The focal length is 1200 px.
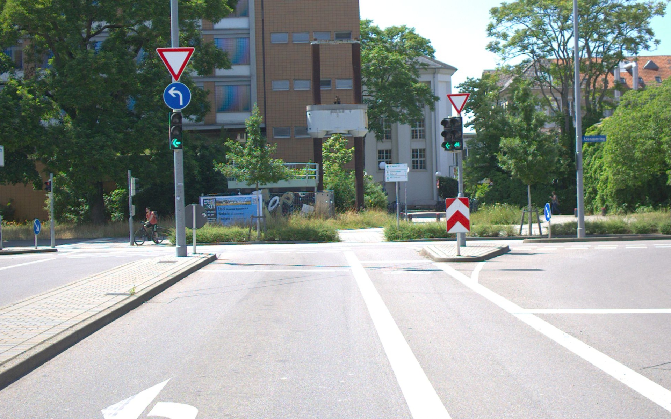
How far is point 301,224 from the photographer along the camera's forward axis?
62.0 m

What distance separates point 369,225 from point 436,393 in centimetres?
5377

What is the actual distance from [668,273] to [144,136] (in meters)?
46.0

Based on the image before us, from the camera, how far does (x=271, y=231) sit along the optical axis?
54.5 metres

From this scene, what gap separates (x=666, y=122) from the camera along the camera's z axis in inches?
2216

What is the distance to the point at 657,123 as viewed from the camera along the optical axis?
59571mm

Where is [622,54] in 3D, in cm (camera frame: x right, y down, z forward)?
(1882, -974, 7797)

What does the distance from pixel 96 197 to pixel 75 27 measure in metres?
16.1

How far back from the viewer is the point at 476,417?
821 centimetres

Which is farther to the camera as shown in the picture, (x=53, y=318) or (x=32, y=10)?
(x=32, y=10)

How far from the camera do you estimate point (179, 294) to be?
1787 cm

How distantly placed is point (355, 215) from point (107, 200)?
1460 centimetres

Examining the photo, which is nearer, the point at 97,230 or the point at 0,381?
the point at 0,381

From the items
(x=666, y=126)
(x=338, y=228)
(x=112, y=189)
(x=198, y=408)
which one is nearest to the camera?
(x=198, y=408)

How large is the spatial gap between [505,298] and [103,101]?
4865 centimetres

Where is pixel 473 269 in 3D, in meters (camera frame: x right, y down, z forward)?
(2.75, 1.26, 23.60)

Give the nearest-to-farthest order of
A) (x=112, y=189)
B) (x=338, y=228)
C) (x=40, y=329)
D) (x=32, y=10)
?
1. (x=40, y=329)
2. (x=338, y=228)
3. (x=32, y=10)
4. (x=112, y=189)

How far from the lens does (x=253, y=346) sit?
39.1ft

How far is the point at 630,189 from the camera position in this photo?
67.8m

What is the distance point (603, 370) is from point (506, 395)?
5.41ft

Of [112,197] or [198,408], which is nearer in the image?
[198,408]

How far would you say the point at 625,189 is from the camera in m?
58.7

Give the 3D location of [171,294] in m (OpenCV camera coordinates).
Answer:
(-2.41, 1.32, 17.87)
